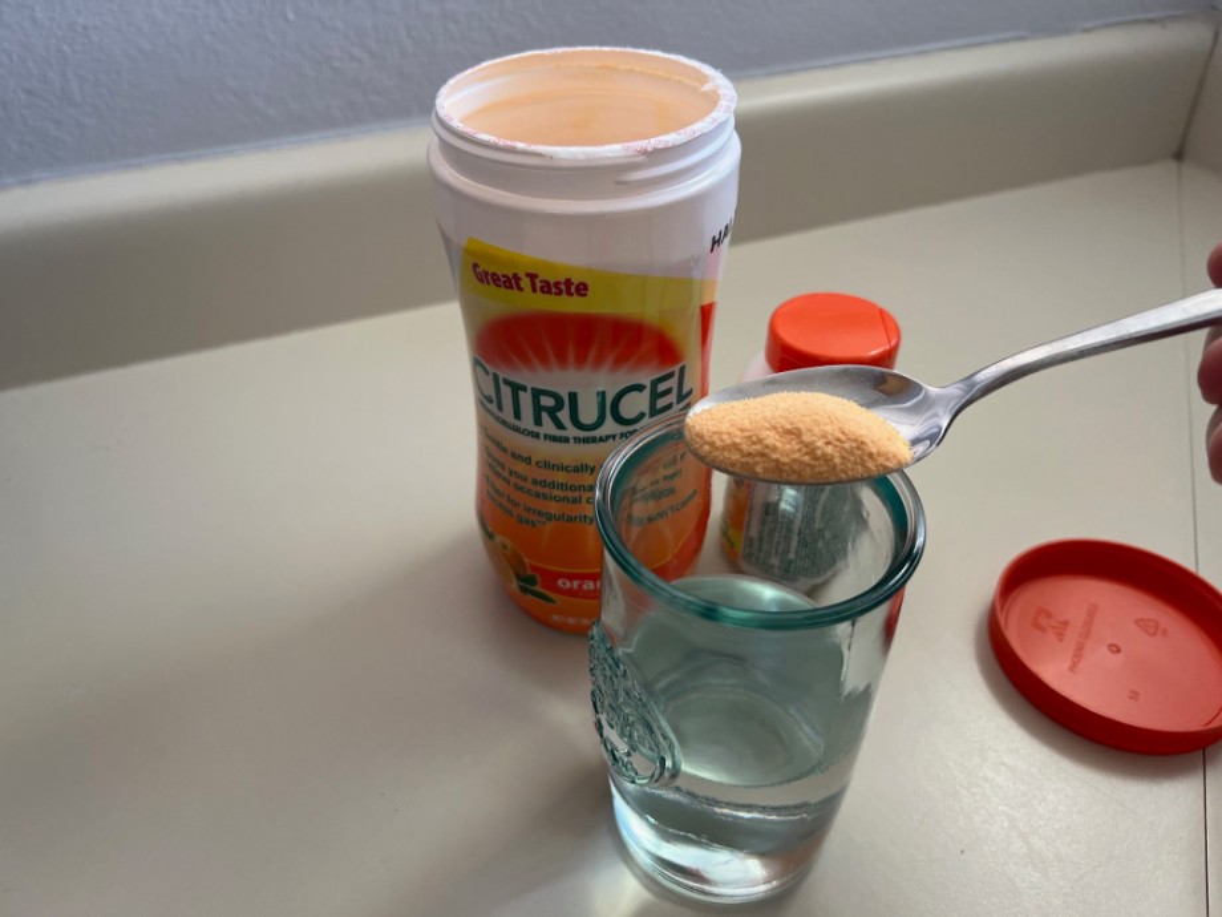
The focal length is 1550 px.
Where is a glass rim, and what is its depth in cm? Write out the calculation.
Location: (729, 613)
Edges: (594, 514), (910, 576)
Size in the image = √((910 − 594)² + (576 − 514)²) = 322 px
Actual size ≈ 8.3 cm
Distance = focal length × actual size / size in the image = 1550 × 8.3 / 322 = 40.0 cm
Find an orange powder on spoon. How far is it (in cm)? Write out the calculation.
Location: (796, 440)
Edges: (684, 432), (910, 448)
Size in the image = √((910 − 684)² + (448 − 432)²) = 227 px
Actual size ≈ 5.9 cm
Distance = focal length × actual size / size in the image = 1550 × 5.9 / 227 = 40.3 cm
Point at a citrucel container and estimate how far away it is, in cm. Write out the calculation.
Location: (577, 283)
Edges: (545, 622), (605, 48)
Size in the image = √((605 − 545)² + (622 − 48)²) = 577 px
Actual size ≈ 16.5 cm
Distance = focal length × actual size / size in the image = 1550 × 16.5 / 577 = 44.3 cm
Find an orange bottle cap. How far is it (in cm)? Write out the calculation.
Location: (830, 332)
Edges: (768, 334), (898, 331)
Size in the image = √((898 − 768)² + (334 − 331)²) = 130 px
Actual size ≈ 4.2 cm
Distance = focal length × actual size / size in the image = 1550 × 4.2 / 130 = 50.1 cm
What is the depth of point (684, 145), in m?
0.412
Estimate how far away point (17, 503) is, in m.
0.561
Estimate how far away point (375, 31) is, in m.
0.583
